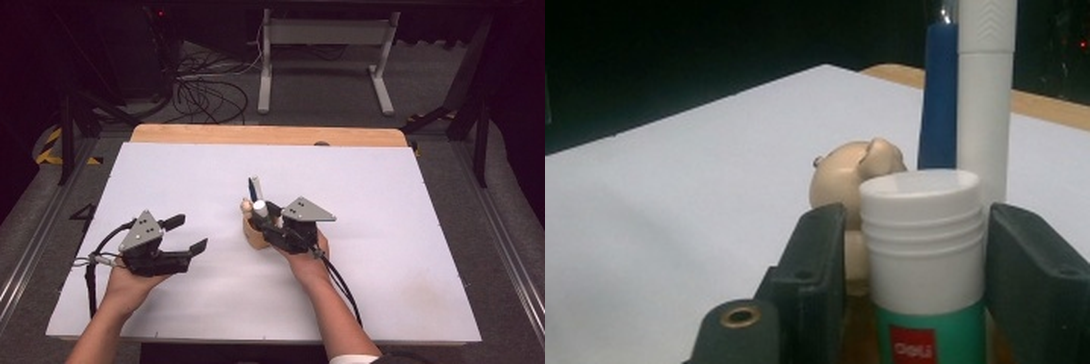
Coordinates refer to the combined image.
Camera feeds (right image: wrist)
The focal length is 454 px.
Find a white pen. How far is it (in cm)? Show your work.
Location: (989, 69)
Edge pixels: (957, 82), (1011, 82)
Size in the image = 1011 - 957 = 54 px
True size ≈ 1.2 cm
Distance from the camera = focal length × true size / size in the image = 454 × 1.2 / 54 = 10.1 cm
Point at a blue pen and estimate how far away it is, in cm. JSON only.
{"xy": [939, 92], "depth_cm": 11.1}
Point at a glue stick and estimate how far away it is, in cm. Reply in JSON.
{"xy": [922, 306], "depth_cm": 8.4}
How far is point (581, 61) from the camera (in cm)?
79.3
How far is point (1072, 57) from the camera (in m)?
1.800
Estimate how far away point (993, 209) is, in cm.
8.6
